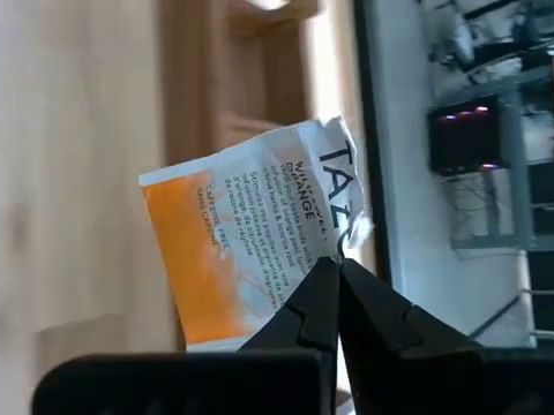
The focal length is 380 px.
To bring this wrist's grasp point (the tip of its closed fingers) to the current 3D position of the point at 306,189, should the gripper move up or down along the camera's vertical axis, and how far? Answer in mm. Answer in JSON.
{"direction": "up", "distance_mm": 24}

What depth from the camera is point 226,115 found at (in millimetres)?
191

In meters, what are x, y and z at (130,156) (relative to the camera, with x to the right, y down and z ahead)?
(-0.075, -0.027, 0.201)

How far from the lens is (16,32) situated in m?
0.168

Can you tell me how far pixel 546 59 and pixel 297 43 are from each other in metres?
2.939

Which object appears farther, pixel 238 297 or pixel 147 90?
pixel 147 90

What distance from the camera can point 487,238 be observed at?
8.466ft

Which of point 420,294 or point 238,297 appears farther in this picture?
point 420,294

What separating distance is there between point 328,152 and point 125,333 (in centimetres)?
14.6

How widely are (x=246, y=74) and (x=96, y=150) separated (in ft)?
0.373

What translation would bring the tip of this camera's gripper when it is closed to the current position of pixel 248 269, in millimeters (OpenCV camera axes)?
(-28, 0, 8)

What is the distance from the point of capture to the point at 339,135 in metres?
0.109

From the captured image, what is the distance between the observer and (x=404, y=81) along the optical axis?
233.8 centimetres

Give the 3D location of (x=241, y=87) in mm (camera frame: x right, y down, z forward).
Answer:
(-23, -80, 251)

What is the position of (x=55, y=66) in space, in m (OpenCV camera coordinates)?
(-0.101, -0.065, 0.178)

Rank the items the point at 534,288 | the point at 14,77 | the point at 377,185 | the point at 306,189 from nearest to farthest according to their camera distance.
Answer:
the point at 306,189 → the point at 14,77 → the point at 377,185 → the point at 534,288

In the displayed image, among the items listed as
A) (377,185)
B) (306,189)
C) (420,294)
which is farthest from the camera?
(420,294)

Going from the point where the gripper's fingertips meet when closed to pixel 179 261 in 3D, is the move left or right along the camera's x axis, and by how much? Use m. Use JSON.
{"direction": "left", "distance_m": 0.050}

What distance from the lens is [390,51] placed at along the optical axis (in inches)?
88.20

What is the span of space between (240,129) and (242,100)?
0.199 ft

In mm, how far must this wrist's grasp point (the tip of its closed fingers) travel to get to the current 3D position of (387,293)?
30

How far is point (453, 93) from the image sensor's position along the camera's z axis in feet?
8.565

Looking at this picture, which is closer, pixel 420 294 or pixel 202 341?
pixel 202 341

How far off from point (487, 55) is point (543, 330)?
2.586 metres

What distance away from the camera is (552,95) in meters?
2.265

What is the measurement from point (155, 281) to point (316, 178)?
133 mm

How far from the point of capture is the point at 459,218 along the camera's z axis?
2693 mm
